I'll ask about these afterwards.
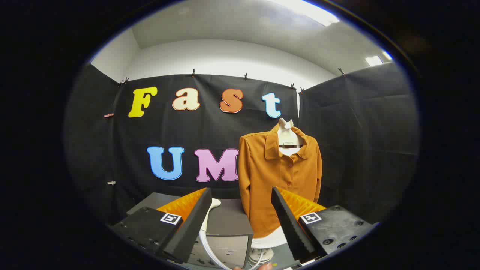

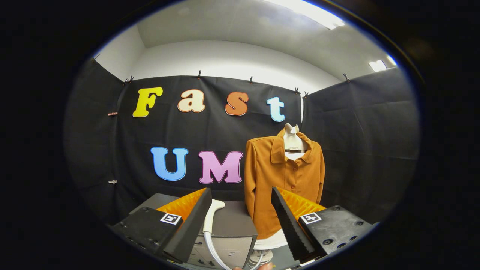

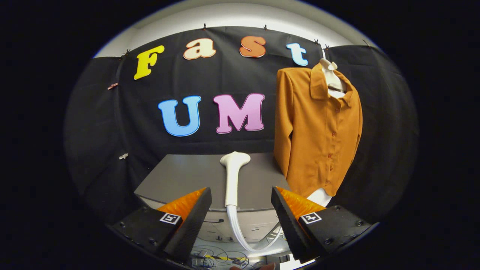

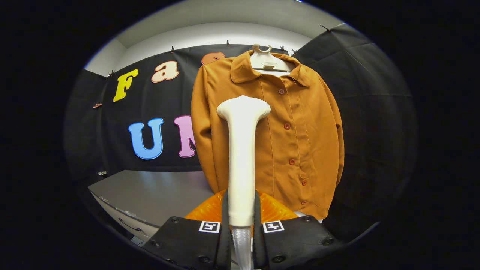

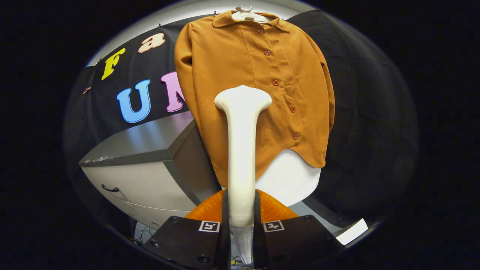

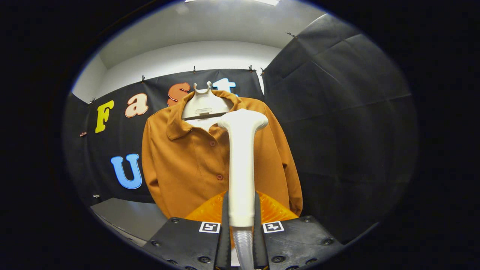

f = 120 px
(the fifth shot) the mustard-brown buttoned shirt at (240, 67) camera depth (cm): 24.0
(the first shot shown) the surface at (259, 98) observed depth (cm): 109.3
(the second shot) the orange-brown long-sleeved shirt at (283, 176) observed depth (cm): 47.5
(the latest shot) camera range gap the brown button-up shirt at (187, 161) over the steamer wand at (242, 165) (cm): 15.5
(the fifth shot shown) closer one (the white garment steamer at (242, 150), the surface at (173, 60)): white garment steamer at (242, 150)
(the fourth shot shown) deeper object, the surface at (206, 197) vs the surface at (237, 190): surface at (206, 197)
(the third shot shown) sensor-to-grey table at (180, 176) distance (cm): 40.1
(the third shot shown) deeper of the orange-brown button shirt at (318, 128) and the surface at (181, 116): surface at (181, 116)
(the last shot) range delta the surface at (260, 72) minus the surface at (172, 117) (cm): 91.5
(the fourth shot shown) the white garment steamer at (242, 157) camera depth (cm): 13.6
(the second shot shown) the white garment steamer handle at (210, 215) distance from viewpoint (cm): 42.2
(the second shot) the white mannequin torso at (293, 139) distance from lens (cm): 52.2
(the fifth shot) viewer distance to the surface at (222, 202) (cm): 10.5
